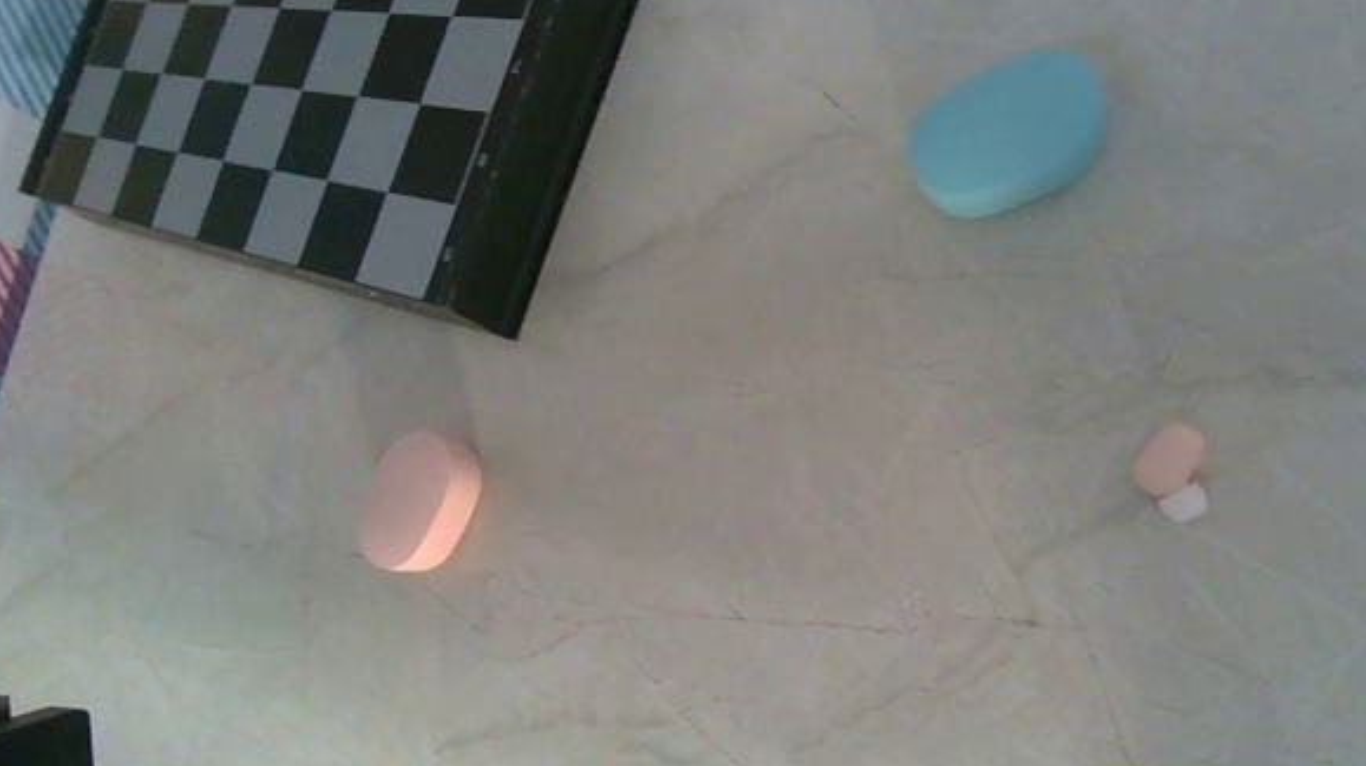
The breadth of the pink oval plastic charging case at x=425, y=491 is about 43 millimeters.
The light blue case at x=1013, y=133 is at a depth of 285 millimeters.
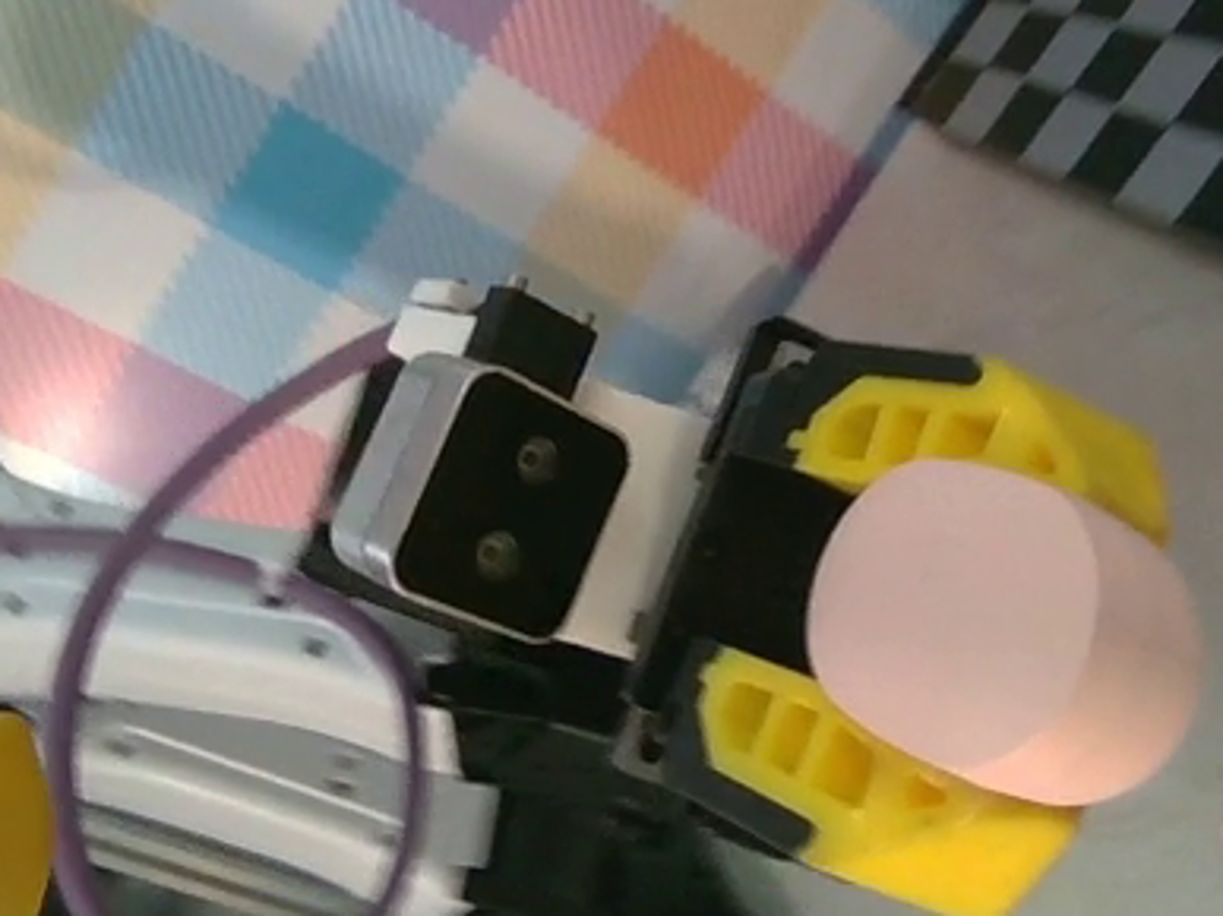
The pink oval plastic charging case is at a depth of 156 millimeters.
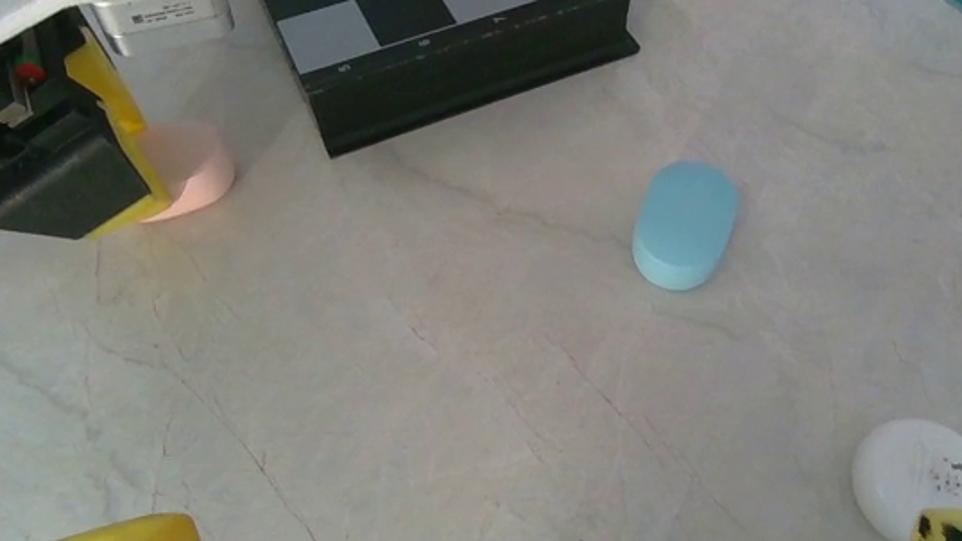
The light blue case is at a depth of 309 millimeters.
